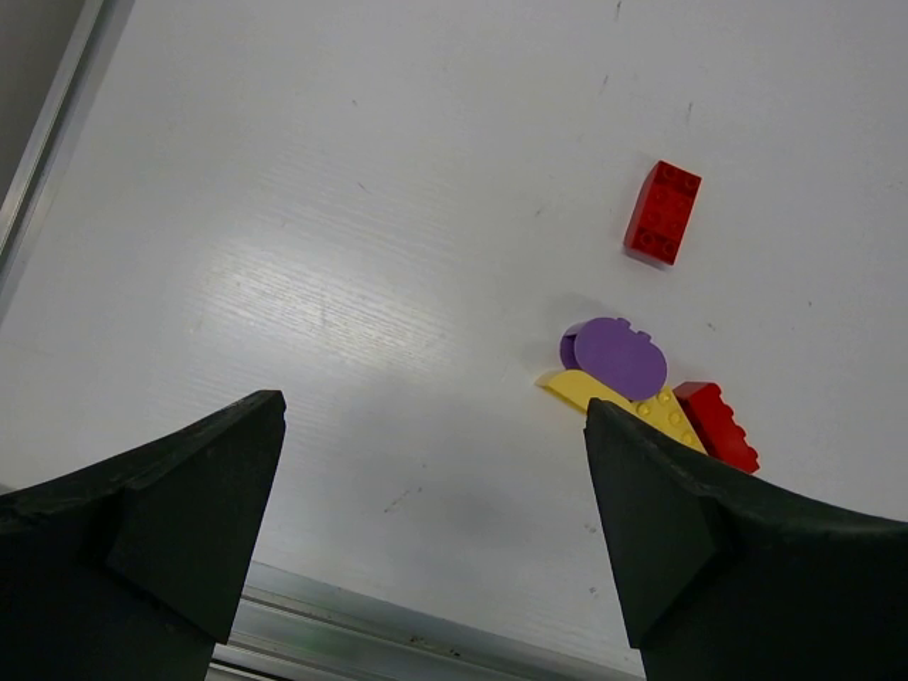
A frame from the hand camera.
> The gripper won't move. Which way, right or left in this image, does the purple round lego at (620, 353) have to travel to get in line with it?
left
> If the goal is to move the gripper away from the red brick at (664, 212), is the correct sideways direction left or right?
left
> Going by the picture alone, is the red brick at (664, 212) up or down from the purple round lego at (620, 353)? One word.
up
